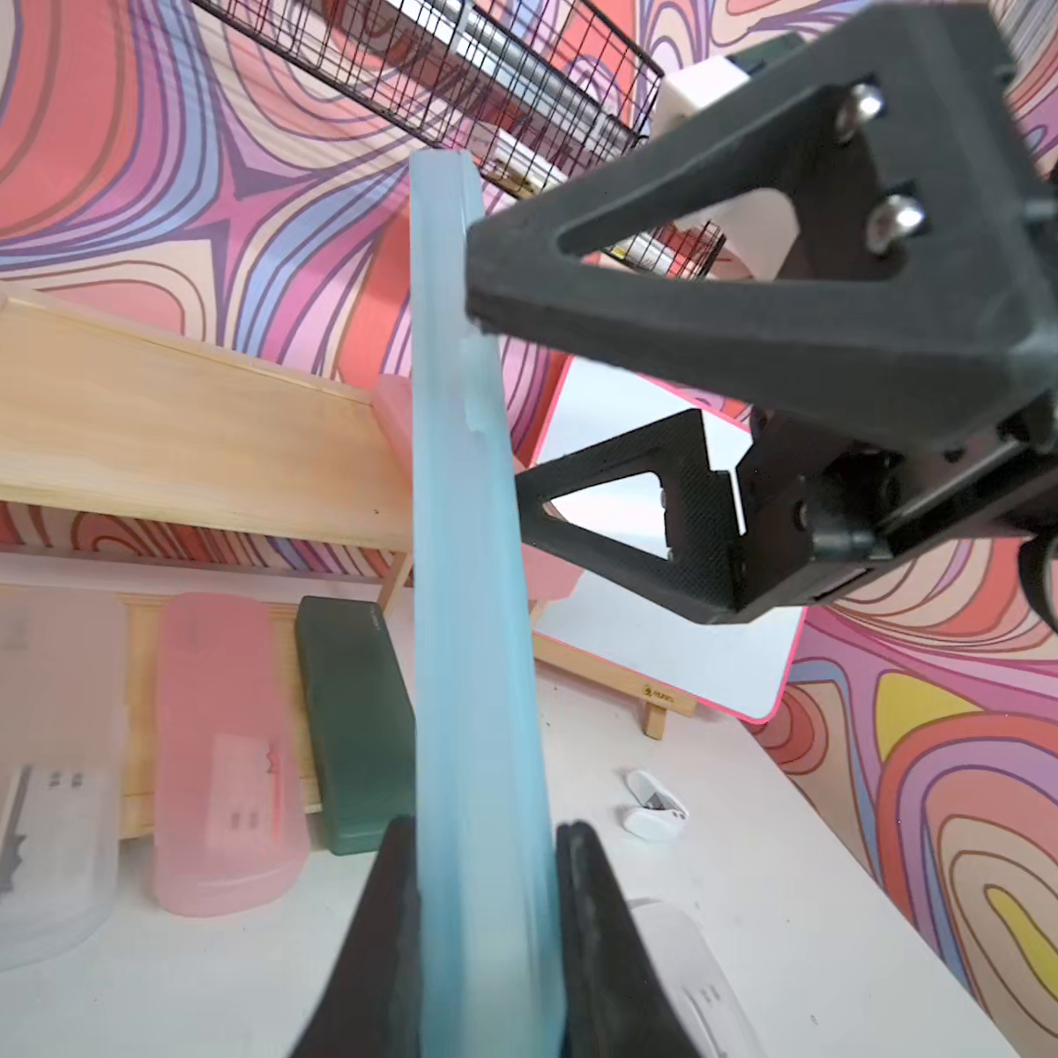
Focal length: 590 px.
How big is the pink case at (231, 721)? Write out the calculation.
Actual size ≈ 20.5 cm
Edges: (231, 596), (231, 912)
Size in pixels = 912 − 596 = 316 px
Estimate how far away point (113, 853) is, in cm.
28.4
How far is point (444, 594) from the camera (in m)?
0.10
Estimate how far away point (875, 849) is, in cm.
66.6
